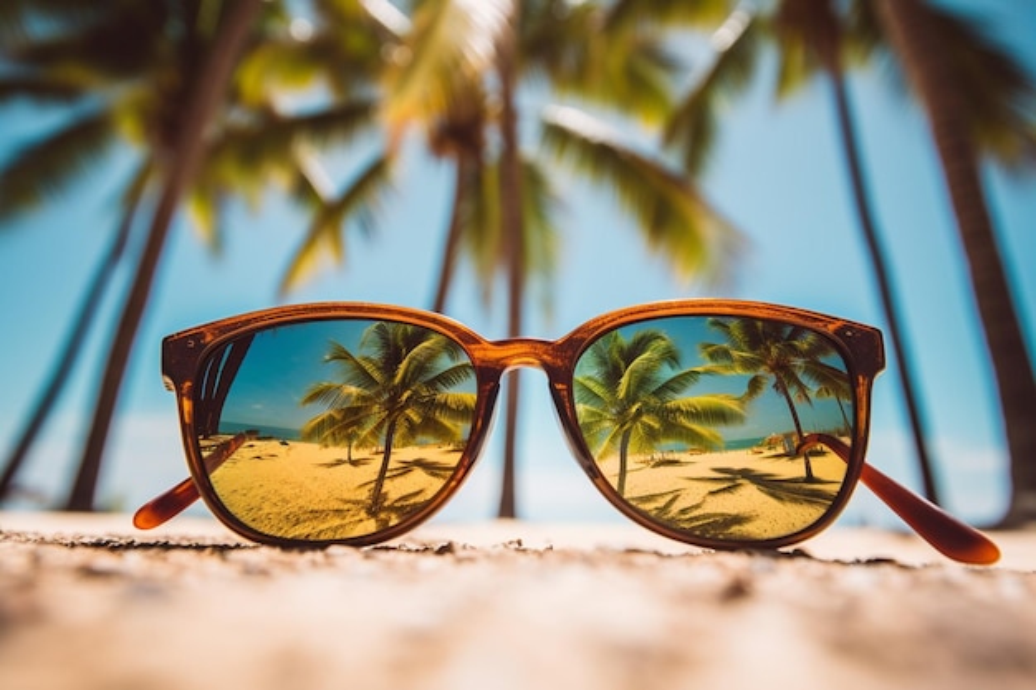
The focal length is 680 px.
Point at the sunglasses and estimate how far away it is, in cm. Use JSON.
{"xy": [611, 386], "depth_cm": 14.4}
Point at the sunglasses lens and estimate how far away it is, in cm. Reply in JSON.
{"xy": [333, 426], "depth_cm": 13.3}
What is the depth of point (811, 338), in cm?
13.8
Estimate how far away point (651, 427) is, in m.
0.140
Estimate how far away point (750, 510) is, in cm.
13.1
